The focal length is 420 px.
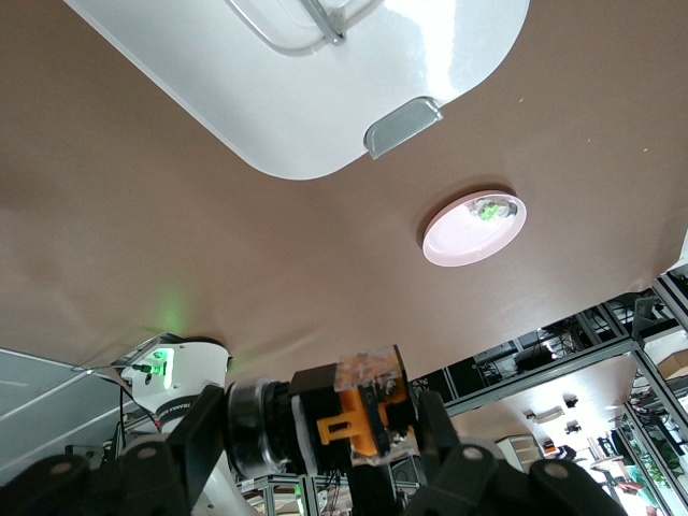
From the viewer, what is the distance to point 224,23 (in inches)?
9.62

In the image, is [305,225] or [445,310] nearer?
[305,225]

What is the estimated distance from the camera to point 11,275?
57.7 centimetres

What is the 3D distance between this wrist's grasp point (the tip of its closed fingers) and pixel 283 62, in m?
0.223

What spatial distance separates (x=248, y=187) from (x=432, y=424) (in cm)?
46.9

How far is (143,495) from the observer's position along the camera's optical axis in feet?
0.296

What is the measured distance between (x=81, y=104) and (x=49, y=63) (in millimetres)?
42

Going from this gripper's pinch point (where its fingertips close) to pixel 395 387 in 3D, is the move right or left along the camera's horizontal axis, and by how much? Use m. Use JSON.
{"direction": "right", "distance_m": 0.026}

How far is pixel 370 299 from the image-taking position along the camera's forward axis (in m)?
0.853

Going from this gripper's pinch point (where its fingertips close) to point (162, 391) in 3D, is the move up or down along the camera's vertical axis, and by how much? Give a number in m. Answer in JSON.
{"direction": "down", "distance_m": 0.173}

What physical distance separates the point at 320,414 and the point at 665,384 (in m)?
1.946

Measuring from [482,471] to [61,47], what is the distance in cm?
46.2

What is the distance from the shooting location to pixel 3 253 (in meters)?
0.542

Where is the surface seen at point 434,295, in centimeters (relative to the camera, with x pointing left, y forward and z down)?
(-18.8, 89.8, 7.0)

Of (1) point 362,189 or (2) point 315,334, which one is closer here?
(1) point 362,189

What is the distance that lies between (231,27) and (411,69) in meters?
0.124

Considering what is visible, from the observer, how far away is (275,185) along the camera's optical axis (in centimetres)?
55.3

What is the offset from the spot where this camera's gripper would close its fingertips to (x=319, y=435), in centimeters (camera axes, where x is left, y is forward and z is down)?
(-0.1, -2.7, -0.5)

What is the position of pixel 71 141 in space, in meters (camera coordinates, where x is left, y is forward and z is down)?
(0.294, 0.439, -0.129)

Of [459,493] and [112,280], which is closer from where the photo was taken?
[459,493]

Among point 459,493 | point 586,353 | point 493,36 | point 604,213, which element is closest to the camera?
point 459,493

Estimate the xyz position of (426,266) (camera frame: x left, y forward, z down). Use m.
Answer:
(-0.151, 0.797, 0.006)

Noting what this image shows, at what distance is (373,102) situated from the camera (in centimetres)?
30.9

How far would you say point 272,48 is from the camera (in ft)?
0.860

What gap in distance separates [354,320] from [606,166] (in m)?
0.552

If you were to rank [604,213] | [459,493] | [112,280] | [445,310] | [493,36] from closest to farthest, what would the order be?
1. [459,493]
2. [493,36]
3. [112,280]
4. [604,213]
5. [445,310]

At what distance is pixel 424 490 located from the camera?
90 mm
